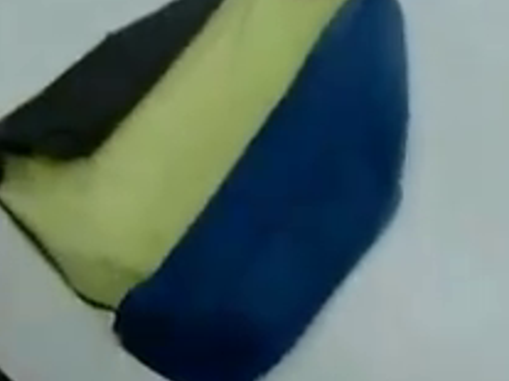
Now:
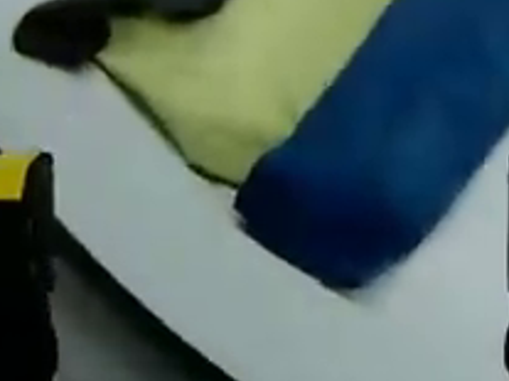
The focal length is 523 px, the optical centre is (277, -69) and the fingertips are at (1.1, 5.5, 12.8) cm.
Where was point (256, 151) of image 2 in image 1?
[130, 281]
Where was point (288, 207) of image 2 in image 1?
[160, 331]
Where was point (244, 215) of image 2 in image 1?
[122, 335]
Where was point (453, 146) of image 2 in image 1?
[310, 271]
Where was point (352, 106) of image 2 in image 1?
[217, 238]
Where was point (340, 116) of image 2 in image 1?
[205, 249]
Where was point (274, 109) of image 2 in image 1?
[145, 243]
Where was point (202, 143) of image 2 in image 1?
[84, 274]
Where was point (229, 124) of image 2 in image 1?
[107, 257]
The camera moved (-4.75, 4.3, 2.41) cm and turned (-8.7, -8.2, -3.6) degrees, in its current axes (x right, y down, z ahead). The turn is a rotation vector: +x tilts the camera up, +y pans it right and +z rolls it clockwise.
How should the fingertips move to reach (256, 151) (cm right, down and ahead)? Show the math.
Match in image 1: (130, 281)
Lens distortion: too large to triangulate
Estimated depth: about 26.2 cm
Right of the camera: about -1.1 cm
Down from the camera: about 11.8 cm
Offset = (right, down, depth) - fingertips = (-1.1, 11.8, 26.2) - (1.1, 5.5, 12.8) = (-2.2, 6.3, 13.4) cm
Between the fingers? no
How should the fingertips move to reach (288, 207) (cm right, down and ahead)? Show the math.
Match in image 1: (160, 331)
Lens distortion: too large to triangulate
Estimated depth: about 22.0 cm
Right of the camera: about 0.5 cm
Down from the camera: about 12.9 cm
Offset = (right, down, depth) - fingertips = (0.5, 12.9, 22.0) - (1.1, 5.5, 12.8) = (-0.6, 7.4, 9.2) cm
Between the fingers? no
